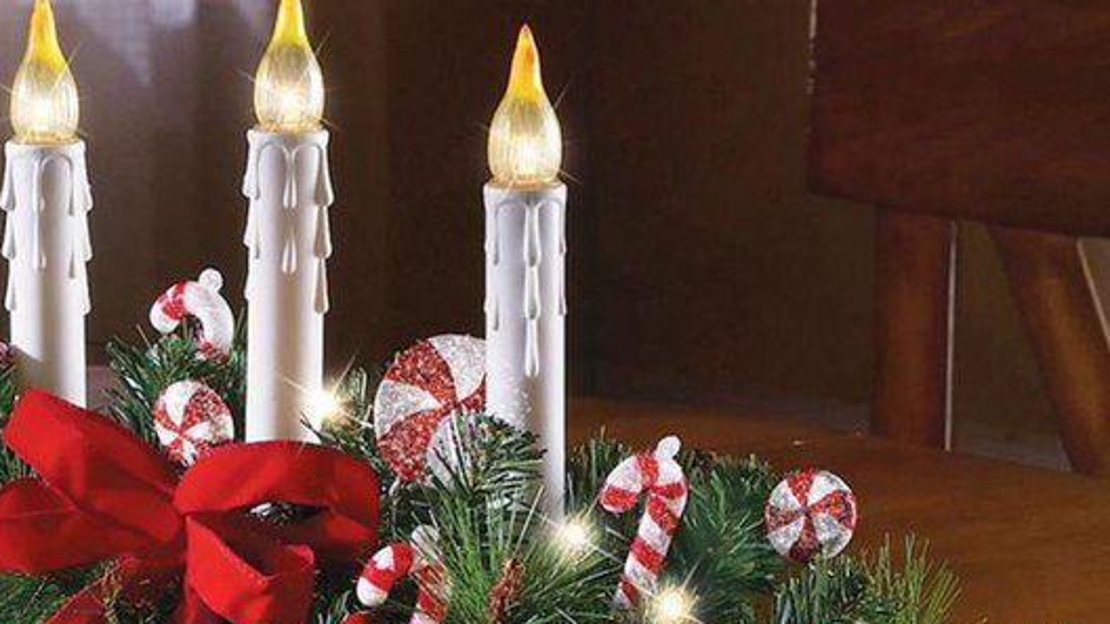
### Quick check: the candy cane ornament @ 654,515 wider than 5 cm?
no

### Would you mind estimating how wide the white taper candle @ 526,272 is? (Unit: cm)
2.9 cm

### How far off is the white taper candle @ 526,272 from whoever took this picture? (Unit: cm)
158.8 cm

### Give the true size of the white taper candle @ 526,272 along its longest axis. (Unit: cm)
18.7 cm

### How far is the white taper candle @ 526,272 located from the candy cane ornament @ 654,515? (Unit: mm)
126 mm

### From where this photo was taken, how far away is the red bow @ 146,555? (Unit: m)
1.710 m

